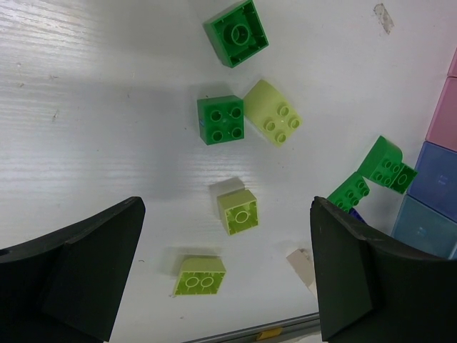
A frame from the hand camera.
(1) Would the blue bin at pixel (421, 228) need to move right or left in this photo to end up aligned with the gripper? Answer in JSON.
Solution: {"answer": "left"}
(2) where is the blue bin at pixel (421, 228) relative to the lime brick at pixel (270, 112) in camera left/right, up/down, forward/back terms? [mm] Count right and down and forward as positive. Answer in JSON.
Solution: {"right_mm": 216, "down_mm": 119, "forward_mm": 135}
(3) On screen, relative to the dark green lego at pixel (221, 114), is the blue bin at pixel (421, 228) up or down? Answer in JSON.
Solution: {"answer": "down"}
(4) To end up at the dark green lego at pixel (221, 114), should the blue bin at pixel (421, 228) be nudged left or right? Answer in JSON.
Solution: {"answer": "left"}
